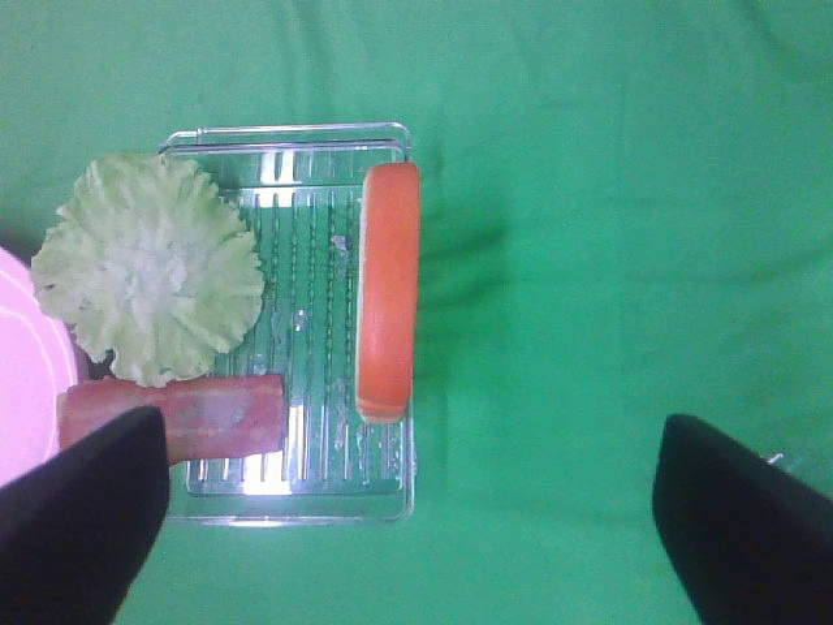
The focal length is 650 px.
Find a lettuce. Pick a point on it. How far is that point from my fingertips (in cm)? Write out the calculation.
Where the fingertips would meet: at (417, 458), depth ≈ 12.0 cm
Lettuce: at (149, 266), depth ≈ 32.2 cm
Forward = object depth - fingertip depth = 32.2 - 12.0 = 20.2 cm
Right of the fingertips ≈ -13.2 cm
Down from the fingertips ≈ -4.2 cm
Straight-line distance = √(forward² + right² + down²) = √(20.2² + (-13.2)² + (-4.2)²) = 24.5 cm
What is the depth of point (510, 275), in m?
0.362
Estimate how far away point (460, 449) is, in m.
0.344
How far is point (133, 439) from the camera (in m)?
0.104
